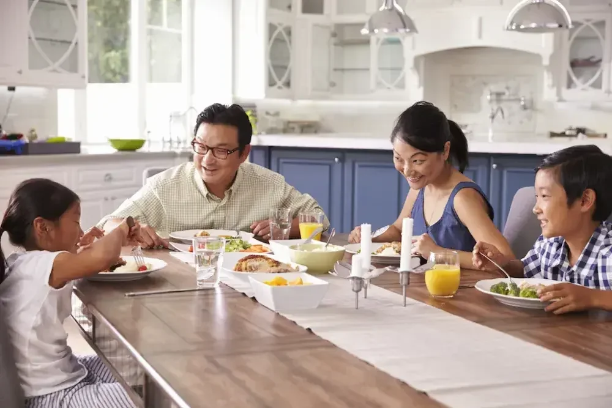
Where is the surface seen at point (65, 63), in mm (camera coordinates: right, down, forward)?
(-1528, -895, 4996)

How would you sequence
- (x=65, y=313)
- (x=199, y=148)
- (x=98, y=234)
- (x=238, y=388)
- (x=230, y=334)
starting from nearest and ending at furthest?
(x=238, y=388), (x=230, y=334), (x=65, y=313), (x=98, y=234), (x=199, y=148)

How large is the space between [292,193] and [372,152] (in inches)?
96.9

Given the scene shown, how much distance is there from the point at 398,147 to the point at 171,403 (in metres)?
1.42

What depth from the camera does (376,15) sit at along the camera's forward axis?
439cm

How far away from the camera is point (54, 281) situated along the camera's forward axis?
1788 mm

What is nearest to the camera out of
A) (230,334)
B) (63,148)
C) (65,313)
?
(230,334)

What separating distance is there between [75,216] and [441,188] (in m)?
1.21

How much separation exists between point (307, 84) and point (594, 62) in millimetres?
2239

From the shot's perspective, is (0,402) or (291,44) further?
(291,44)

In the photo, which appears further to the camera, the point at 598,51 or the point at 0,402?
the point at 598,51

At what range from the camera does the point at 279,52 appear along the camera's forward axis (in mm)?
6309

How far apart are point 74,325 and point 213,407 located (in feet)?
10.1

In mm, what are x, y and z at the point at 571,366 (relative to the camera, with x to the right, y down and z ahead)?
(448, 274, 1325)

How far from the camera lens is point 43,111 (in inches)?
208

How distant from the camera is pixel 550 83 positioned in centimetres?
593

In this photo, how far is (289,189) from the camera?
3.03 m

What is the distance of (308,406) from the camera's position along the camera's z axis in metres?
1.10

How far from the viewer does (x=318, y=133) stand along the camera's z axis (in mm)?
6828

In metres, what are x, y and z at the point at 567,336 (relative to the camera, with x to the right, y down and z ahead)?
(0.50, 0.26, 1.52)

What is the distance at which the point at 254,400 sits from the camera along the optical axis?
3.70ft

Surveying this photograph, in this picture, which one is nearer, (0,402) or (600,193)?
(0,402)

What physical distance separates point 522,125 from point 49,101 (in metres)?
3.61
